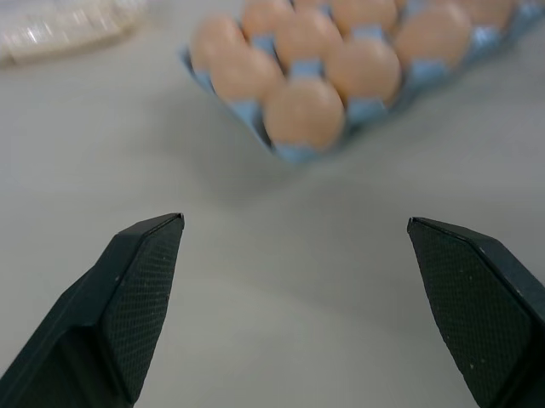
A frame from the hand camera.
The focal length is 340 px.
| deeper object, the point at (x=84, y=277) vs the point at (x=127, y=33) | the point at (x=127, y=33) |
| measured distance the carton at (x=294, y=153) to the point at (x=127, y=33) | 280 millimeters |
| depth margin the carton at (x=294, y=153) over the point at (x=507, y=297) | 131 millimeters |
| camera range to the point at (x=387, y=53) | 198 millimeters |
